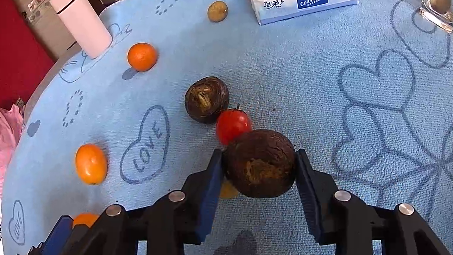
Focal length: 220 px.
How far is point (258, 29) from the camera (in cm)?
23.2
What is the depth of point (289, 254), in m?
0.11
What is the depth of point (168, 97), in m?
0.21
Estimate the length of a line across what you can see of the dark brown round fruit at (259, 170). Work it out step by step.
True span ≈ 3.8 cm
Endpoints: (259, 129), (259, 198)
Apparent span = 198 - 129 = 69 px
